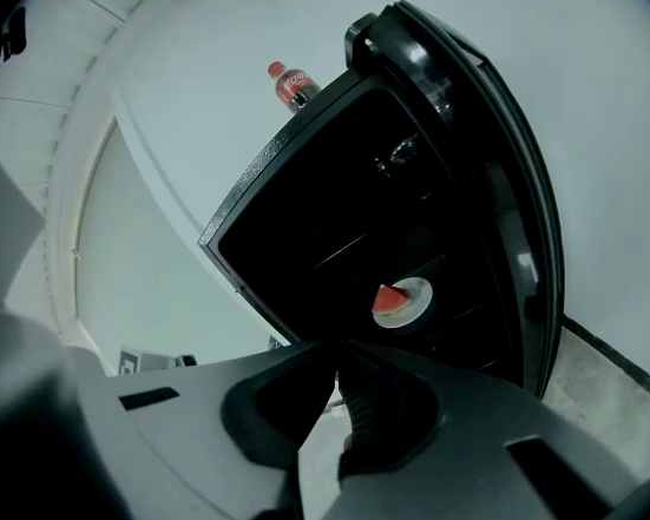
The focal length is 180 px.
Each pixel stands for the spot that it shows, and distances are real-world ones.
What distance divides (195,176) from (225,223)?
55.1cm

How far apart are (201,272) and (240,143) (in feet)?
2.029

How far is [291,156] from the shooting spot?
180mm

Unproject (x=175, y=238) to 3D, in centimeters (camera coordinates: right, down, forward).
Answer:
(-69.6, -9.1, 70.5)

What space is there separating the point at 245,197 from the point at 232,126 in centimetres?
49.9

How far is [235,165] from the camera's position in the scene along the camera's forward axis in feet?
1.756

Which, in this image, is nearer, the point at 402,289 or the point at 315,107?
the point at 315,107

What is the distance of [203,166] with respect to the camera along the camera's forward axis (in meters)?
0.553

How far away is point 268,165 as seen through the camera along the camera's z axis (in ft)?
0.622

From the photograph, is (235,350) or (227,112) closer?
(227,112)

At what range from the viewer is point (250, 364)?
0.068 metres

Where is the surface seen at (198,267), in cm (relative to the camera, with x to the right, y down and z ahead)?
(-60.4, 3.7, 77.3)

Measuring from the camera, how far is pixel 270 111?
1.465 ft

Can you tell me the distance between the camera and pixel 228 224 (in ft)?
0.790

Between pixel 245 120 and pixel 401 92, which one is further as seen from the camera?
pixel 245 120

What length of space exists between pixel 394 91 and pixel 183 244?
3.060 feet

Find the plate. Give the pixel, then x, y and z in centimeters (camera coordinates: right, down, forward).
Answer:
(418, 304), at (19.9, 9.8, 35.0)

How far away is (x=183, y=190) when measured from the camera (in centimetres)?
59.8
